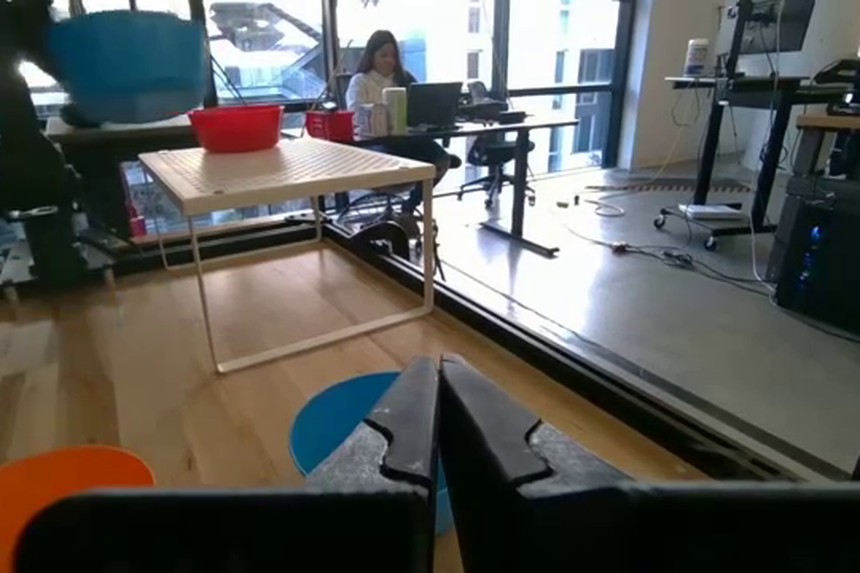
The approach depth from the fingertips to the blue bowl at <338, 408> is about 19 cm.
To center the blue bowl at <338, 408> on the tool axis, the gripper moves 5 cm left and 13 cm down.
